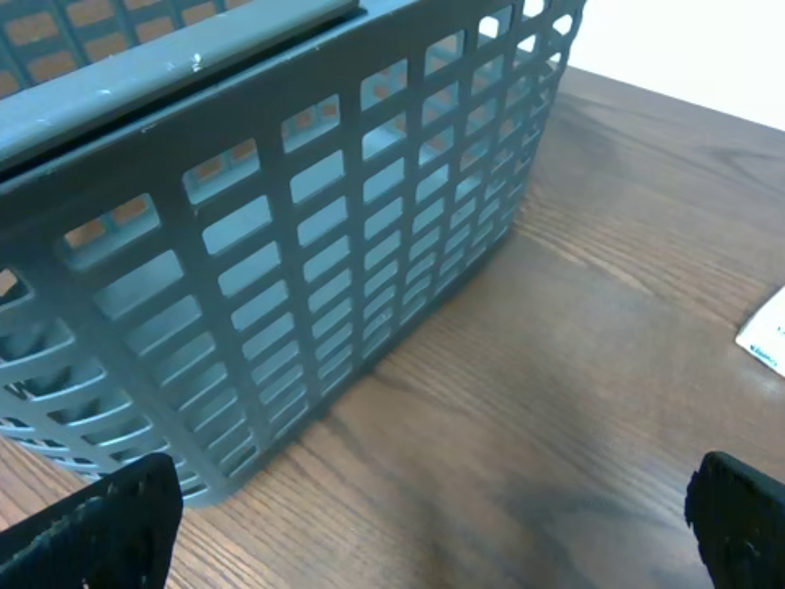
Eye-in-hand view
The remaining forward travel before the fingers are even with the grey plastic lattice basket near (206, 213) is 4 in.
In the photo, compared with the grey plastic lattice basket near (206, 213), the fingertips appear lower.
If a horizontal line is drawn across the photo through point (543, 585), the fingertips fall above it.
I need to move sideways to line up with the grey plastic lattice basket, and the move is 3 in to the left.
